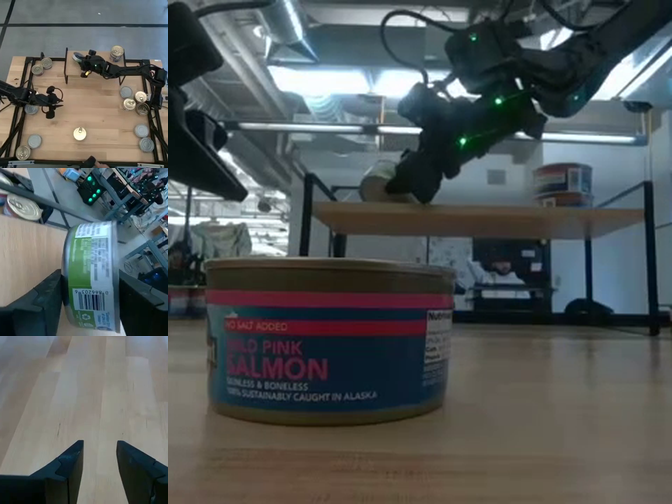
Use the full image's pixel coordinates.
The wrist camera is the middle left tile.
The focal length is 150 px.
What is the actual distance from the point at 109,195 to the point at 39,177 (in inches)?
58.60

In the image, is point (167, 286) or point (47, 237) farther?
point (167, 286)

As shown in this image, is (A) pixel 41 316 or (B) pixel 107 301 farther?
(B) pixel 107 301

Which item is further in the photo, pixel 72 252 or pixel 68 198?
pixel 68 198

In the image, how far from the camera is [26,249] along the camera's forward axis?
0.150m

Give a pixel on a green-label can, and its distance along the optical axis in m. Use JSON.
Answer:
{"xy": [91, 277], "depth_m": 0.087}

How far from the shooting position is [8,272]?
12.2 cm

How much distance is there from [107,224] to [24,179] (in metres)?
0.471

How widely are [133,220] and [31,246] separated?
14.131ft

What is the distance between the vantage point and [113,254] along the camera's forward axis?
0.292 feet

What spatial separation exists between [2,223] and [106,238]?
0.111m

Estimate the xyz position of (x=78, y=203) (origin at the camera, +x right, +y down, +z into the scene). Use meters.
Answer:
(-0.114, -0.973, 3.057)

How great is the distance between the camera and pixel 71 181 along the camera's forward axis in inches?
140.40

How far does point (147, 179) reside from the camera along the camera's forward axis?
3.127 metres

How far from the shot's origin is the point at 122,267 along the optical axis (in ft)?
8.391

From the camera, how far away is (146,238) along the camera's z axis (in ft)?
14.196

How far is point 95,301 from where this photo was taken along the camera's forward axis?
0.088 meters

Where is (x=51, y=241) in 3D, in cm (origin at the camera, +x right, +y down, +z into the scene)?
(-4.0, -1.3, 18.2)
